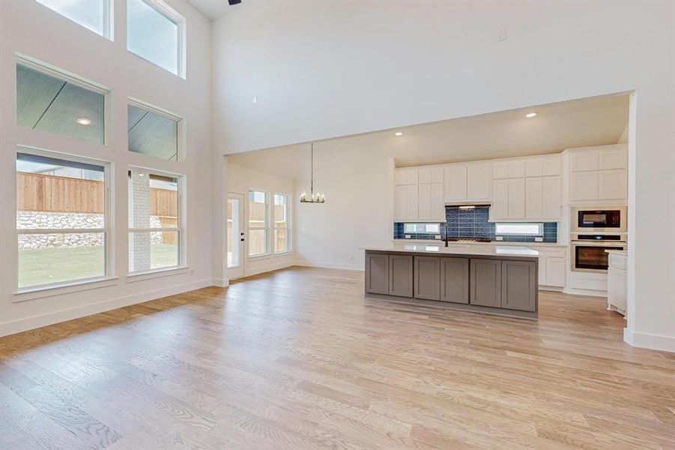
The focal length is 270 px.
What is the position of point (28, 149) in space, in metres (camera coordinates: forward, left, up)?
(3.43, 3.89, 0.95)

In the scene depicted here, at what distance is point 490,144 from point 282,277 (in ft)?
18.2

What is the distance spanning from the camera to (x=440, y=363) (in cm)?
254

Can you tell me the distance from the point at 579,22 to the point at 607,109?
7.24 ft

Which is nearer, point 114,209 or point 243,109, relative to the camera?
point 114,209

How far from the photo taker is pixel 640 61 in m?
2.90

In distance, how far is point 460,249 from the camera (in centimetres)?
434

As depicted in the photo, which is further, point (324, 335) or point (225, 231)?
point (225, 231)

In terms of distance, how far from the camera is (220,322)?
3.59 m

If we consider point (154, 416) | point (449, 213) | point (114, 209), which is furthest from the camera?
point (449, 213)

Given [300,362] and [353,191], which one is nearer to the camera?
[300,362]

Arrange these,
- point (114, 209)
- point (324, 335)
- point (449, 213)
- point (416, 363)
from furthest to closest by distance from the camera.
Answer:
point (449, 213), point (114, 209), point (324, 335), point (416, 363)

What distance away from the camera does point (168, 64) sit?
514cm

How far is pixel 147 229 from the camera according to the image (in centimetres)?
473

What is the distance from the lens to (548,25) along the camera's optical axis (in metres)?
3.26

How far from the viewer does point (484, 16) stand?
3.55 metres

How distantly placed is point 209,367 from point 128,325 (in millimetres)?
1830

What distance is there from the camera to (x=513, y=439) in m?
1.64

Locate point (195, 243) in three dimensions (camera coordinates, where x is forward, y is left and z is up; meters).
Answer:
(5.50, 2.86, -0.37)

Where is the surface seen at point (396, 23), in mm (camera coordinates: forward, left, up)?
(4062, -883, 3002)

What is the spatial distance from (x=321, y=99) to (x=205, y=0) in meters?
3.22

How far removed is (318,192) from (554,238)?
19.3 feet

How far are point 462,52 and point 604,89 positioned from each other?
1656mm
